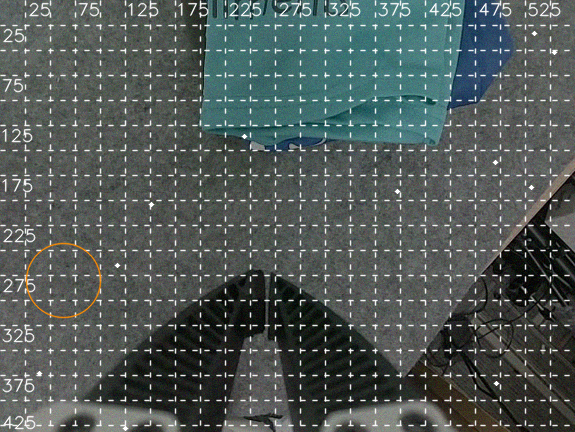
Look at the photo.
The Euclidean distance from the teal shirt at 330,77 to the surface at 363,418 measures 7 inches.
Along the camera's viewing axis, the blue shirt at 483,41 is 8 inches out.
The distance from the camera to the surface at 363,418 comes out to 3 inches.
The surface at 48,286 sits 10 inches from the camera.
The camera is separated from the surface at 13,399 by 10 inches.
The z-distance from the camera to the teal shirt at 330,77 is 9 inches.
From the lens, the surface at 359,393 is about 3 inches away.
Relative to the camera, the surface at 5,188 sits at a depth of 10 inches.
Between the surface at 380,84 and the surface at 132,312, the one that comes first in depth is the surface at 380,84.
